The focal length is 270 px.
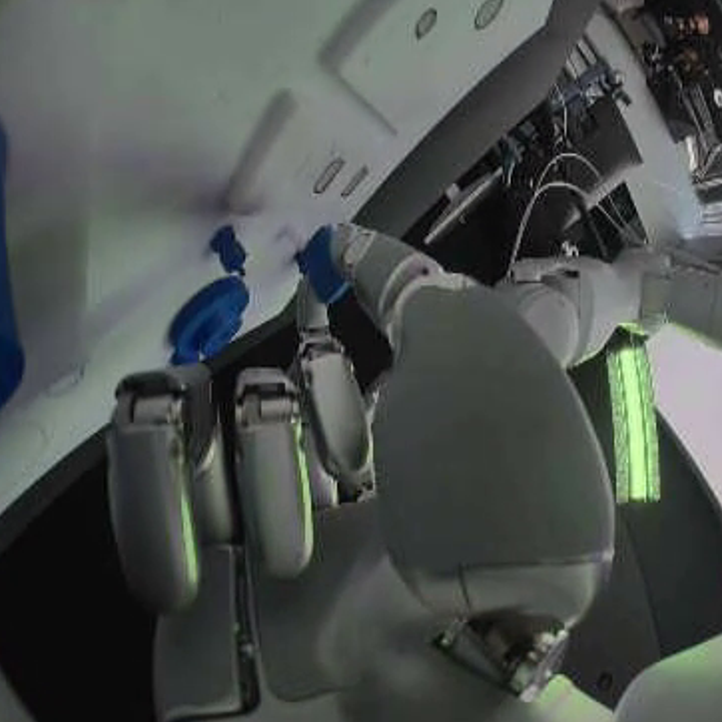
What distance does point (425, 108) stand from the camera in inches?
6.03

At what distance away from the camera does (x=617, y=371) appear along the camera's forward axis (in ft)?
1.77

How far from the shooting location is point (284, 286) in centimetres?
27.2

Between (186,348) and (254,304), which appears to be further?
(254,304)

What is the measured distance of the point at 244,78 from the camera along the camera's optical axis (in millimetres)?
63

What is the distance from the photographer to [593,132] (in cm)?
78.8

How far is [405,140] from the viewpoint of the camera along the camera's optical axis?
0.18 m

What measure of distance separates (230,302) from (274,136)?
0.10 meters

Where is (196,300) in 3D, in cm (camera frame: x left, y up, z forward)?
(10.2, 2.9, 14.7)

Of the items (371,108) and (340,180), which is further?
(340,180)

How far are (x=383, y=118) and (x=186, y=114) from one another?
0.12m

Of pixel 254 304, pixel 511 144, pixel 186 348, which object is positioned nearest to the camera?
pixel 186 348

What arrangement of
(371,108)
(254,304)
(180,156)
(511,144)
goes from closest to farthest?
(180,156), (371,108), (254,304), (511,144)

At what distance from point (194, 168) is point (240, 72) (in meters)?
0.03

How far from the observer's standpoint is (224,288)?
0.16 metres

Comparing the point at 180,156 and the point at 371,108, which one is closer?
the point at 180,156

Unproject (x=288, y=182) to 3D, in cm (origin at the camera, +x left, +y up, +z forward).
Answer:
(3.9, 7.3, 12.5)

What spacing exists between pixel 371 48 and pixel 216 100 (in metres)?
0.06

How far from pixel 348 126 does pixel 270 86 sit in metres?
0.06

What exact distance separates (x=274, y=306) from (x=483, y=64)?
0.921 feet

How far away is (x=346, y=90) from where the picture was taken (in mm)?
97

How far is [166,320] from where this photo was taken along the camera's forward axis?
0.456 ft

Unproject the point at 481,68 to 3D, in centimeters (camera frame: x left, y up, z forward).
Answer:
(-8.8, 17.5, 14.1)
